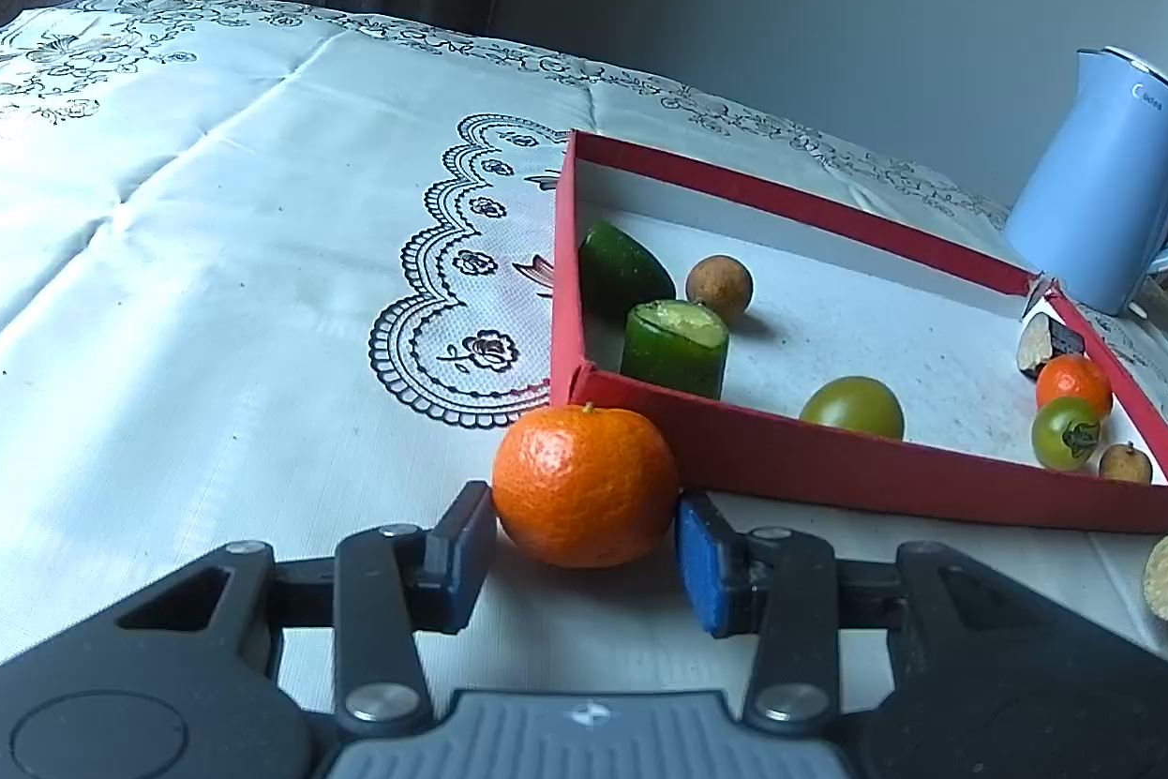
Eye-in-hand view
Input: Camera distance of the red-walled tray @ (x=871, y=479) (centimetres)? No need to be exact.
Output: 19cm
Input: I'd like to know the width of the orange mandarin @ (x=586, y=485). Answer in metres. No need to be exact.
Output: 0.04m
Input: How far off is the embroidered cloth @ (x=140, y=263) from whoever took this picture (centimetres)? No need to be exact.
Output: 20cm
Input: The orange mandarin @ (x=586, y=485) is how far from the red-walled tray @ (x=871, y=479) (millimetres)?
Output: 103mm
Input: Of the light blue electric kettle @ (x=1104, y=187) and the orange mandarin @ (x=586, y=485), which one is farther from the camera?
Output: The light blue electric kettle
